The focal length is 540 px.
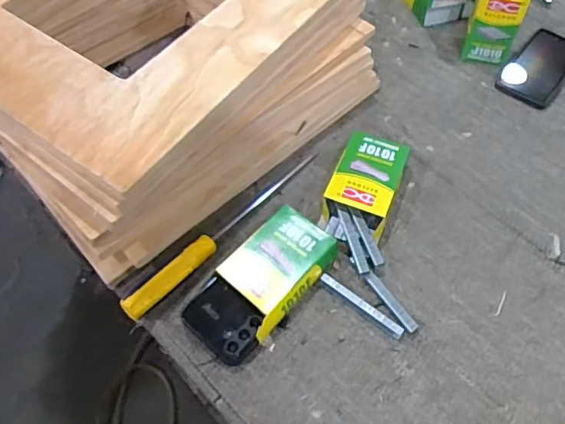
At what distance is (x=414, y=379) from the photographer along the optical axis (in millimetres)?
533

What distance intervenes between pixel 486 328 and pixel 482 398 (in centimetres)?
7.1

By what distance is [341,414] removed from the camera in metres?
0.519

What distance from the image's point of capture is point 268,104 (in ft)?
1.995

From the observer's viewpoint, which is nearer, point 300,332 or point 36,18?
point 300,332

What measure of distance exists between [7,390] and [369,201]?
3.016 feet

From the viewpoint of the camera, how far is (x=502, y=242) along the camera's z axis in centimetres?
60.9

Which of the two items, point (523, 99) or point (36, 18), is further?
point (523, 99)

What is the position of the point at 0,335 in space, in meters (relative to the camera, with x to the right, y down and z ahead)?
(-0.582, 0.250, 1.178)

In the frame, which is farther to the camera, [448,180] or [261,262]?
[448,180]

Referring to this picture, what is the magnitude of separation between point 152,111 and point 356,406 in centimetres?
34.6

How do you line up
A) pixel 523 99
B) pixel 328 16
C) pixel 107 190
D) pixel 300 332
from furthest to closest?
pixel 523 99
pixel 328 16
pixel 300 332
pixel 107 190

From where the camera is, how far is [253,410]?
524 millimetres

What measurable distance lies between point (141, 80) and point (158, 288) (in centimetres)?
21.4

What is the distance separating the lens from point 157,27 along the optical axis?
79.5 centimetres

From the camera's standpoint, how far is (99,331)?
109.9 cm

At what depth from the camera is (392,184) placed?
620 millimetres

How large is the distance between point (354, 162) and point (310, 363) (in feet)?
0.770

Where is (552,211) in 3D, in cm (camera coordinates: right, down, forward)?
(32.2, -0.1, 62.8)

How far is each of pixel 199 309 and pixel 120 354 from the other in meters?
0.599

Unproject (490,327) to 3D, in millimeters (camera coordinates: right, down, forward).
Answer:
(215, 117, 557)

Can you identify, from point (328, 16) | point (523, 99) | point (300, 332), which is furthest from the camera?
point (523, 99)

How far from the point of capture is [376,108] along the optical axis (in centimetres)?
72.7
